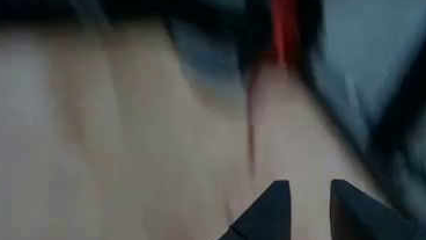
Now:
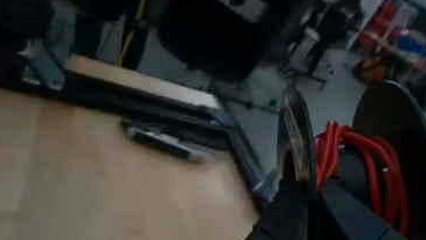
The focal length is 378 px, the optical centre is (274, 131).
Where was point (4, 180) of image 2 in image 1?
[101, 98]
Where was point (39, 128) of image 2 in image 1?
[108, 50]
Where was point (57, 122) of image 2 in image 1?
[119, 41]
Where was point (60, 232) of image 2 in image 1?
[155, 127]
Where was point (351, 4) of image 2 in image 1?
out of view
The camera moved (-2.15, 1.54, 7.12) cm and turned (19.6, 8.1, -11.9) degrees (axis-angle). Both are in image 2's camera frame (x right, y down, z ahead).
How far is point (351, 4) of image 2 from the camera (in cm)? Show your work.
In image 1: out of view, so can't triangulate
Depth ≈ 404.8 cm
